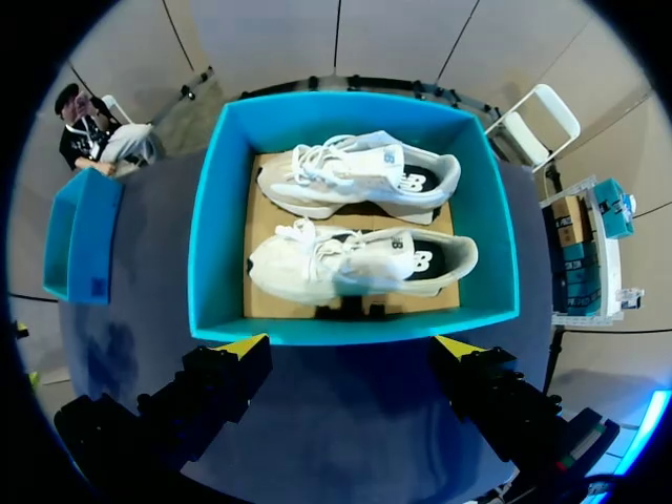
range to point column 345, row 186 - 25.8 cm
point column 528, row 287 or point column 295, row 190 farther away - Point column 528, row 287
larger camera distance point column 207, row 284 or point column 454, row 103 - Point column 454, row 103
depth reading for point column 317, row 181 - 26.3 cm
